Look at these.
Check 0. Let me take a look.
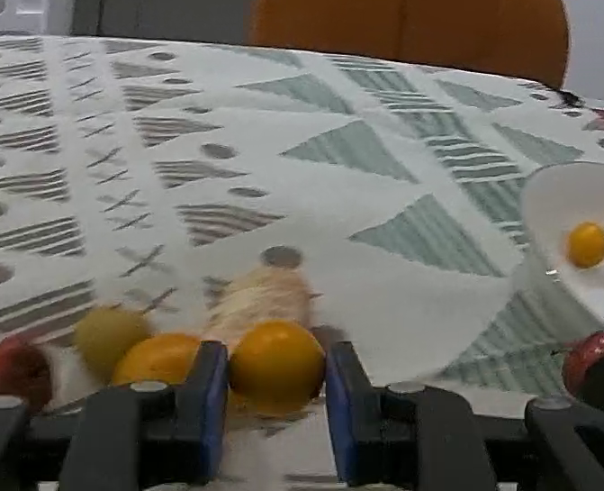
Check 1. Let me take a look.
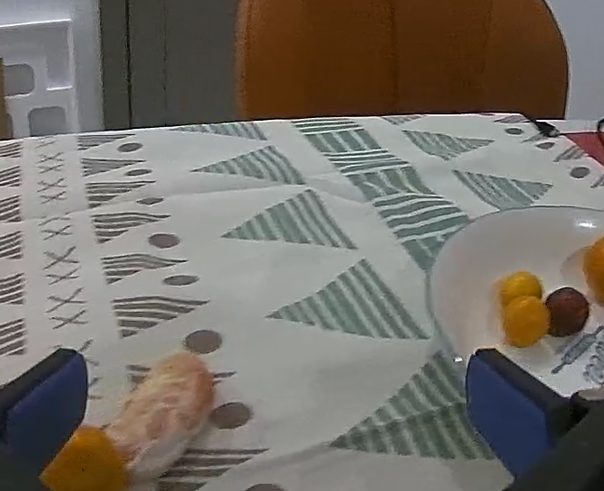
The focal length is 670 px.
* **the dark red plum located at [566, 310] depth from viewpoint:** 32.3cm
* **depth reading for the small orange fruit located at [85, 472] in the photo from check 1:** 22.3cm
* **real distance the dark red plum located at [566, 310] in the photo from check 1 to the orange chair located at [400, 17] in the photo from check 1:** 60.3cm
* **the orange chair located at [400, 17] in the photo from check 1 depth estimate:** 82.9cm
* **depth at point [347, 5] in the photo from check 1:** 77.5cm
